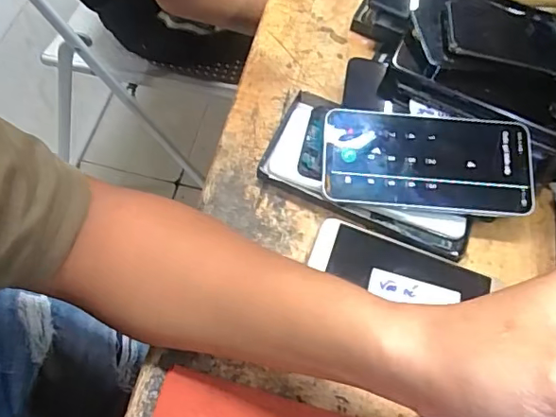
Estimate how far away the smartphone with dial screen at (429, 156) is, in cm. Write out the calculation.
Endpoints: (322, 154), (532, 173)
Actual size ≈ 17.0 cm
Size in pixels = √((532 − 322)² + (173 − 154)²) = 211 px
Focal length ≈ 530 px
Depth = focal length × actual size / size in pixels = 530 × 17.0 / 211 = 42.7 cm
